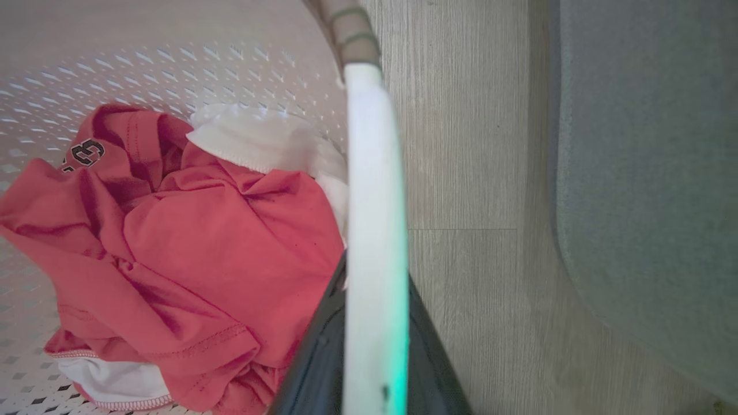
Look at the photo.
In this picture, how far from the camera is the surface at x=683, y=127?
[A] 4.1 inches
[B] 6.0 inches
A
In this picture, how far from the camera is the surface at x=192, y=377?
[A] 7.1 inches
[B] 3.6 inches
A
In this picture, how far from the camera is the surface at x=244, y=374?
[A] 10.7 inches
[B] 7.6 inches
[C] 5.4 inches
B
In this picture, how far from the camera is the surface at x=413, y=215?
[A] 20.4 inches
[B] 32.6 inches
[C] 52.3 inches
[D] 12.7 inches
D
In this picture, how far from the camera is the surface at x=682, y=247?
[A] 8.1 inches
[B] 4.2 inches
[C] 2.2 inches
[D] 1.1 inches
B
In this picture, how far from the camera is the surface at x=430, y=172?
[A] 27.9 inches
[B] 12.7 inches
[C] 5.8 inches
B
